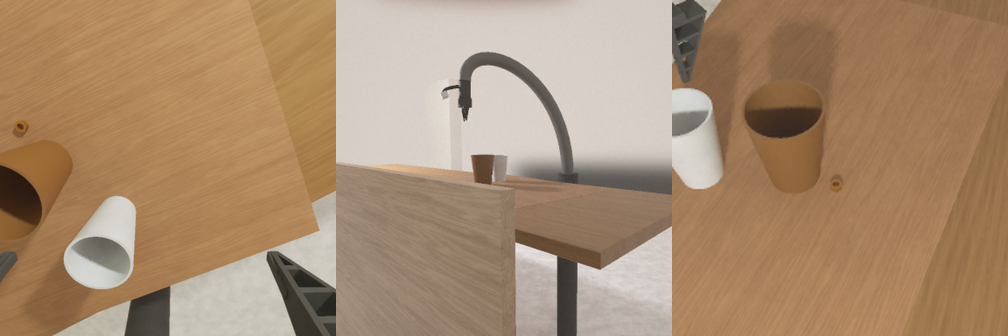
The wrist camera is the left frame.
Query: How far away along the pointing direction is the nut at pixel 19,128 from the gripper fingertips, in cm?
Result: 23.9 centimetres
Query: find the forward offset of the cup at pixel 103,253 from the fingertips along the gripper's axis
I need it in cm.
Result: 18.6 centimetres
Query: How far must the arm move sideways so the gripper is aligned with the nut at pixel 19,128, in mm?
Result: 184 millimetres left
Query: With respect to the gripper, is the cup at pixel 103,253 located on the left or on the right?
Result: left
